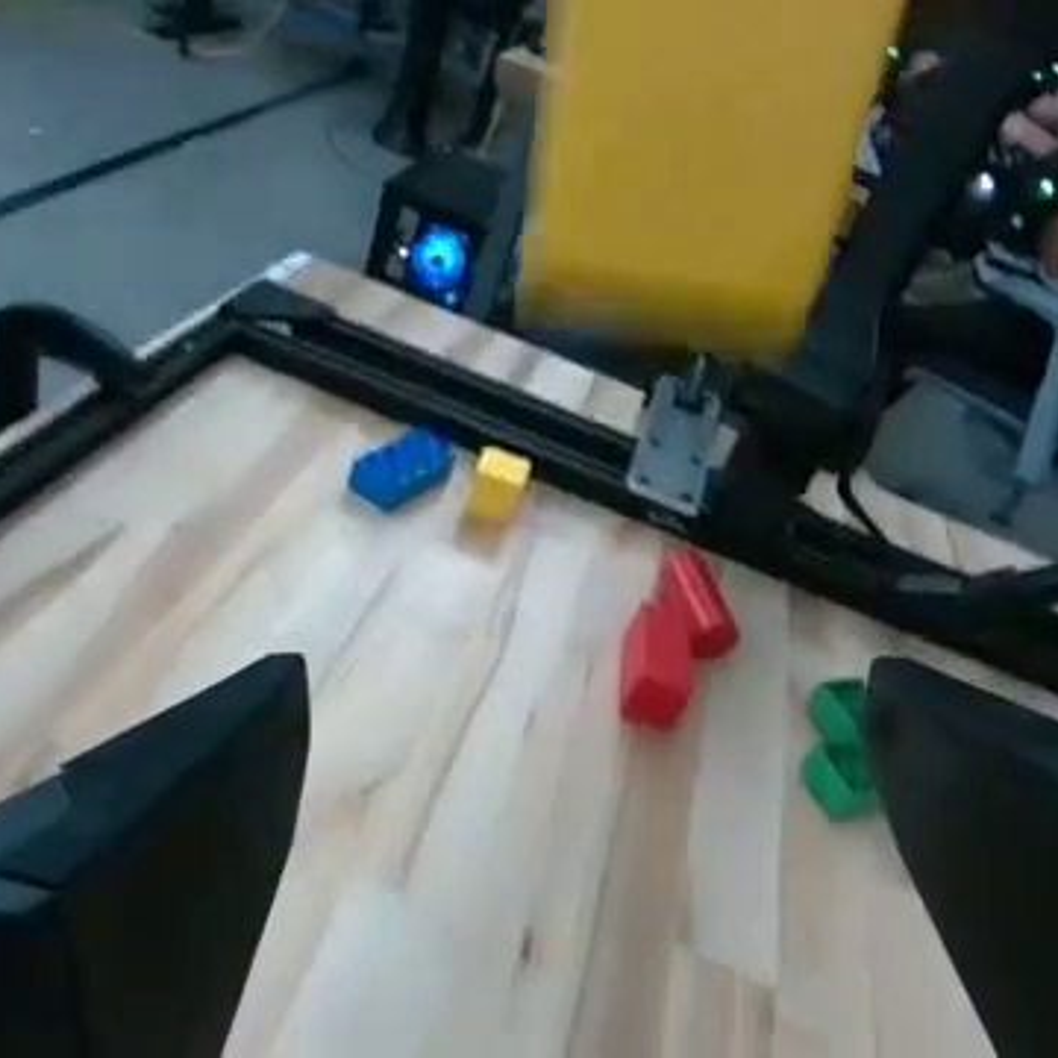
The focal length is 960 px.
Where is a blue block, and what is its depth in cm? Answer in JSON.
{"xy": [404, 468], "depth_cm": 56.6}
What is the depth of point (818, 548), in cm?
64.0
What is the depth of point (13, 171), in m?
2.68
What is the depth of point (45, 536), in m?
0.46
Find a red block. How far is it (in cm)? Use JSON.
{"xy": [686, 583], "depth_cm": 54.8}
